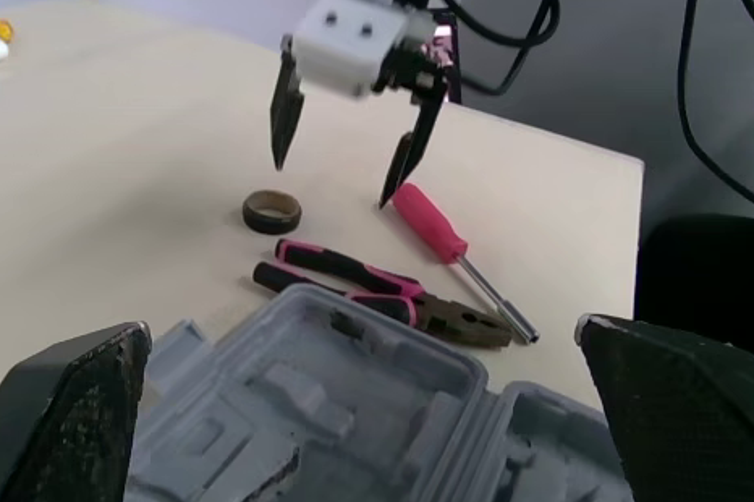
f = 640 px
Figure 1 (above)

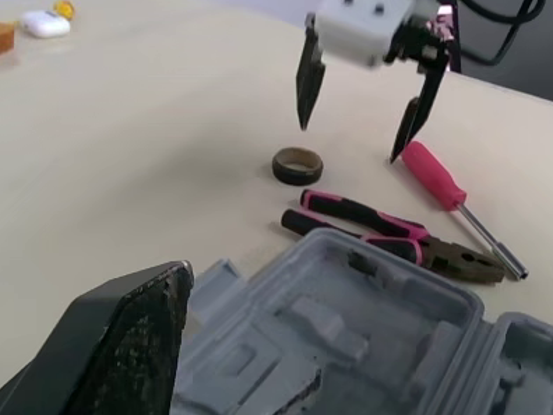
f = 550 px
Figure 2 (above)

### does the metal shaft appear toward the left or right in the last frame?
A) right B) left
A)

